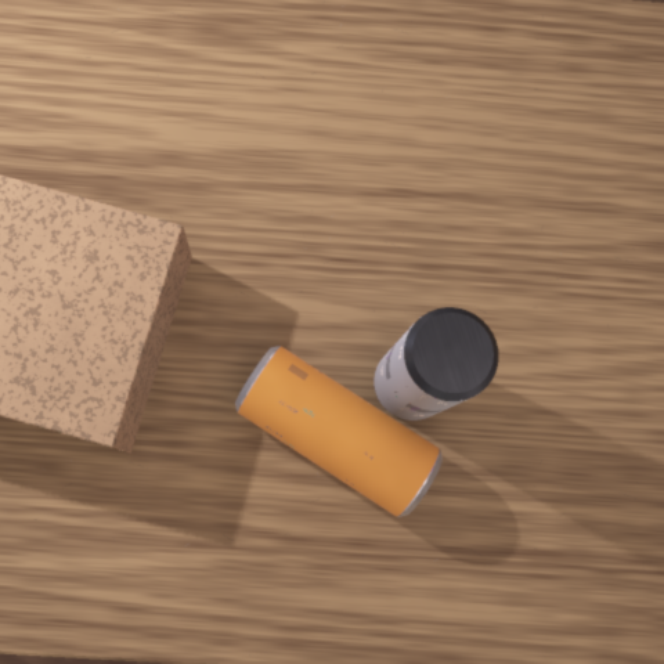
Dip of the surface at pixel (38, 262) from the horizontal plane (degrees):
0
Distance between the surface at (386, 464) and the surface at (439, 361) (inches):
3.9
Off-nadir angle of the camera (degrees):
12
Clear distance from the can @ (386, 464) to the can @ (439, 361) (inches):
0.2
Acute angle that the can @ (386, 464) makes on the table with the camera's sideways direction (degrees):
32
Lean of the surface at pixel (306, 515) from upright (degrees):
90
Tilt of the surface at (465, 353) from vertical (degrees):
90
